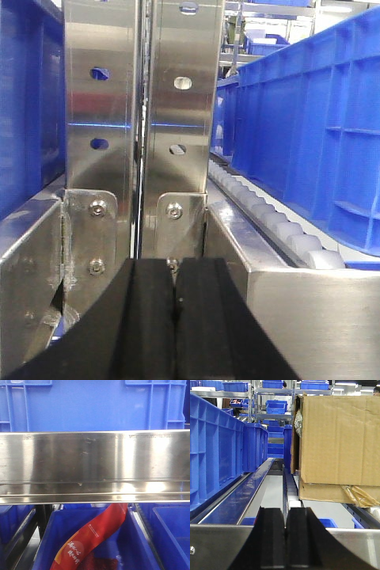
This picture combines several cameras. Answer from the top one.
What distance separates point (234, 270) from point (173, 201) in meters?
0.092

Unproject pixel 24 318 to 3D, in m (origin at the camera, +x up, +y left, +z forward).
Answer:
(-0.066, 0.086, 0.202)

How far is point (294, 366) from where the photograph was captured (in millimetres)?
192

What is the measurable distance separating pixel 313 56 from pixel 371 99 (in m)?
0.100

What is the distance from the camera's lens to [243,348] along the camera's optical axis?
72mm

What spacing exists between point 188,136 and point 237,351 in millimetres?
218

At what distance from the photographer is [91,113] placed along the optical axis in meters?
0.246

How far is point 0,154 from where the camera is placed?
0.252 m

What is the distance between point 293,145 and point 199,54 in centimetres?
15.7

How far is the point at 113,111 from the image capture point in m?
0.255

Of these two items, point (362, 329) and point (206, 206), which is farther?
point (206, 206)

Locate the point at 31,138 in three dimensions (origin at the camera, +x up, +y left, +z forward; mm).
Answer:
(42, 129, 310)

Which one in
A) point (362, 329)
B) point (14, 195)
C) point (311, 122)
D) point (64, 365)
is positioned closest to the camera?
point (64, 365)

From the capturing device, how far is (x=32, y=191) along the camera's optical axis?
12.12 inches

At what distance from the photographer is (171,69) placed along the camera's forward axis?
0.256 m

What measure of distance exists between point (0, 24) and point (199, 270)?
0.215m

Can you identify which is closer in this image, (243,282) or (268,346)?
(268,346)

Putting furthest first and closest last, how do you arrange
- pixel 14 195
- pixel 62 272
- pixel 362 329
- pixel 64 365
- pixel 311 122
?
1. pixel 311 122
2. pixel 62 272
3. pixel 14 195
4. pixel 362 329
5. pixel 64 365

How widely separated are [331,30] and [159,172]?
0.182 metres

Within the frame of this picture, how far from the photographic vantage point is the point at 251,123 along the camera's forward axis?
0.525 meters

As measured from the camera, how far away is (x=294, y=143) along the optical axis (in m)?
0.377

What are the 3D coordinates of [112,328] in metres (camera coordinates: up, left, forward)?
(-0.027, 0.015, 0.077)

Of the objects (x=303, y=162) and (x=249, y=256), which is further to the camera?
(x=303, y=162)
